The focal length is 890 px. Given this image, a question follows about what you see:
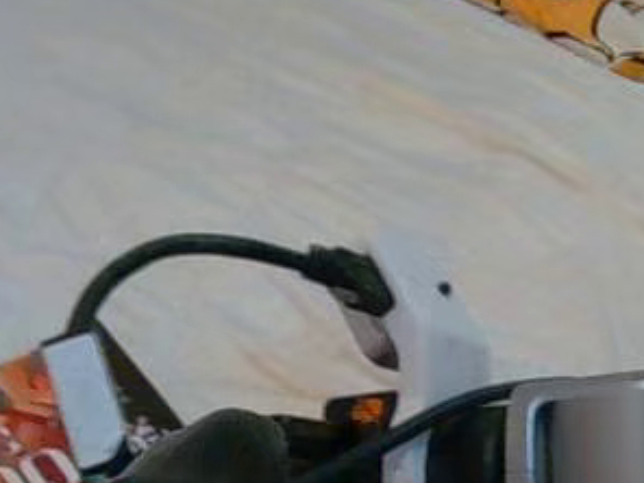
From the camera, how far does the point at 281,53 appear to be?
74.8cm

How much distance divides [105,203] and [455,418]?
1.048 ft

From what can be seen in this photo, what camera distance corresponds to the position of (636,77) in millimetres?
820

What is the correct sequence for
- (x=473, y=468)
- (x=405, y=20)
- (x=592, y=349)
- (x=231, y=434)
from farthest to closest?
(x=405, y=20), (x=592, y=349), (x=473, y=468), (x=231, y=434)

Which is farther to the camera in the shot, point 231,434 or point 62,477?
point 62,477

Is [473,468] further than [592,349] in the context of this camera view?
No

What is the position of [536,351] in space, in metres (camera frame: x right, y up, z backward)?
(0.114, -0.058, -0.462)

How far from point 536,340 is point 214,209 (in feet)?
0.668

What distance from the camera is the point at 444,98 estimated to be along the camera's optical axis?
718mm

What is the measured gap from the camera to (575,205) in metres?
0.600

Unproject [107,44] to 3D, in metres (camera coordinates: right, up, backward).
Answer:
(-0.156, 0.144, -0.713)

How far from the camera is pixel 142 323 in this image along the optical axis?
44.5cm

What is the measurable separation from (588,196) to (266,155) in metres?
0.223

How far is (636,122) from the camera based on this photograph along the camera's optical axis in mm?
732

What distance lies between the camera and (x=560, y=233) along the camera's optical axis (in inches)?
22.32

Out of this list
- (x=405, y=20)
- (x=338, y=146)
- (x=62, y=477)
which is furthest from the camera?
(x=405, y=20)

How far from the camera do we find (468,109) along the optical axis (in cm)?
70.5

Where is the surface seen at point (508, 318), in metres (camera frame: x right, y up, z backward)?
(0.102, -0.042, -0.482)

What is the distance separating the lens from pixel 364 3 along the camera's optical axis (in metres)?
0.871

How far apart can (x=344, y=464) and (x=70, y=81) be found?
1.501 feet

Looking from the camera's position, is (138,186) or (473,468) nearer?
(473,468)

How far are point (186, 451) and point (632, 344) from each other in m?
0.437

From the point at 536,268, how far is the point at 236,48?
0.332 m
